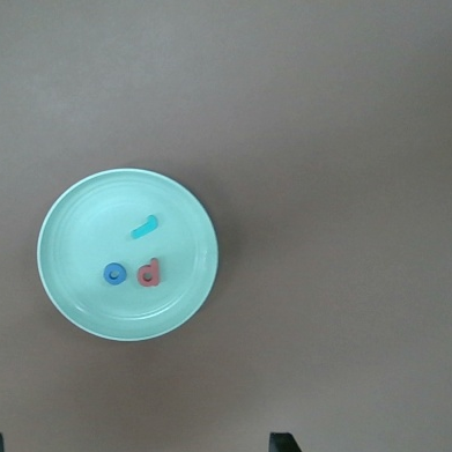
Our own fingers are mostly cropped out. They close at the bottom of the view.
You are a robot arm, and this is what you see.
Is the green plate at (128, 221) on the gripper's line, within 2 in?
nope
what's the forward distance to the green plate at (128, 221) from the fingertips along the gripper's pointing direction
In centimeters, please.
The gripper's remaining advance to be level with the green plate at (128, 221) is 34.7 cm.
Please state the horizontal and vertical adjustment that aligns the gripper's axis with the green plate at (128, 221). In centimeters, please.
To line the gripper up with the green plate at (128, 221) in its own frame, it should move 3.2 cm left and 9.0 cm up.
